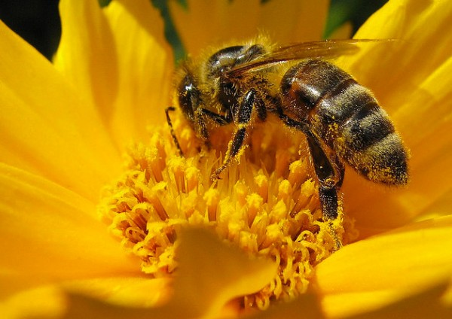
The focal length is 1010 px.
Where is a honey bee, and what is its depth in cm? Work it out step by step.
Location: (297, 106)
Opposite edges: (181, 65), (405, 153)
Size in pixels = sqrt((405 - 181)^2 + (153 - 65)^2) = 241 px
Real size: about 1.3 cm
Distance = focal length * real size / size in pixels = 1010 * 1.3 / 241 = 5.4 cm
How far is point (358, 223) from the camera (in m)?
0.057
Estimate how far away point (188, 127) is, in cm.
5.9
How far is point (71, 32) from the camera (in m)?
0.061
